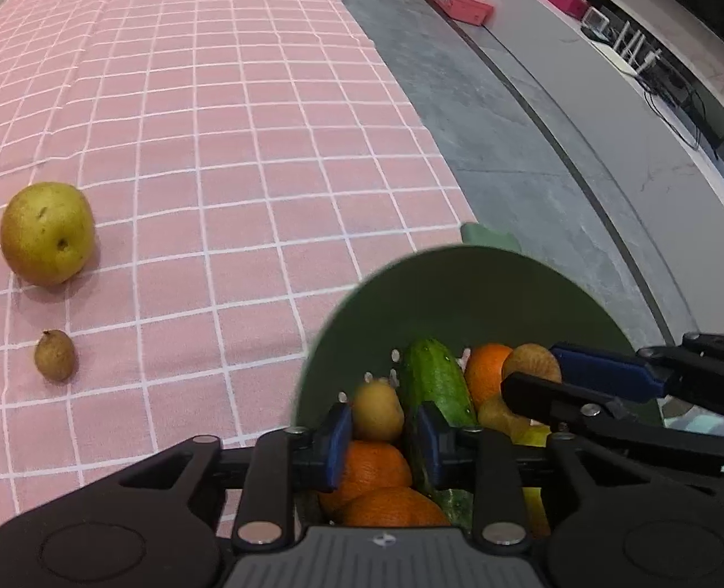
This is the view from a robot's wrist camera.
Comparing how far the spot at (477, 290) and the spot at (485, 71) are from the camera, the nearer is the spot at (477, 290).
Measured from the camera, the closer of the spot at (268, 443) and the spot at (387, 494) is the spot at (268, 443).
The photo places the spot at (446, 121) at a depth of 44.1 inches.
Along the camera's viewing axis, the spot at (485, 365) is 8.5 inches out.
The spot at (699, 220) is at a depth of 38.0 inches.
